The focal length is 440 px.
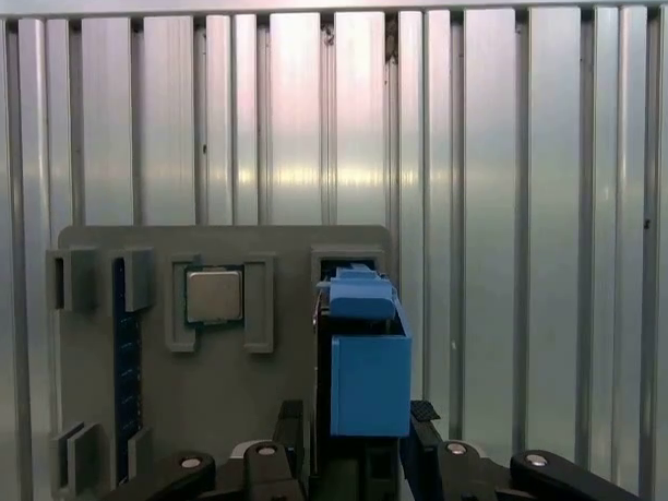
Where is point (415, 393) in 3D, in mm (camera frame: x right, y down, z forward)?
(51, 90, 274)

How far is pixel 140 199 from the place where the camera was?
0.273 metres

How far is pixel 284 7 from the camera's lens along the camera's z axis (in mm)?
268

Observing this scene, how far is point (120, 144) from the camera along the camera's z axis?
27.1 cm

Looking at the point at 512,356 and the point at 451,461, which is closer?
the point at 451,461

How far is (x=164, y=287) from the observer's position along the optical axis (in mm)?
259

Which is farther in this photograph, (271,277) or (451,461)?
(271,277)

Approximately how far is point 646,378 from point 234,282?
26.5 cm

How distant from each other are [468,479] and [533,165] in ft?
0.733

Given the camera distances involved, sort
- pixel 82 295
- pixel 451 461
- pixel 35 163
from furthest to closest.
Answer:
pixel 35 163 > pixel 82 295 > pixel 451 461

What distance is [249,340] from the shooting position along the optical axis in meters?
0.258

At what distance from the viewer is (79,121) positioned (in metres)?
0.273

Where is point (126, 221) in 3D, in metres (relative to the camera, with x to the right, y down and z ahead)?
(-0.132, -0.019, 0.271)

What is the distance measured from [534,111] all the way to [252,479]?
0.865 feet

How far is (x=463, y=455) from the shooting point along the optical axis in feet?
0.359

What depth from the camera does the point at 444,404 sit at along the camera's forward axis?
27.5 cm

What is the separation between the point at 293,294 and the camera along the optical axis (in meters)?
0.263

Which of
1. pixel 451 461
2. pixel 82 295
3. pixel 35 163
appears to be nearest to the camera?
pixel 451 461

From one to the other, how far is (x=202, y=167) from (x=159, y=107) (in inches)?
1.82

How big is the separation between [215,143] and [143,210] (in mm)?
62

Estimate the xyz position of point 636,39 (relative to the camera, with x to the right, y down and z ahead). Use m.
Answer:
(0.187, -0.130, 0.269)

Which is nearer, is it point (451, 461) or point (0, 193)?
point (451, 461)

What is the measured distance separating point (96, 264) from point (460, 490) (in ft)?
0.805
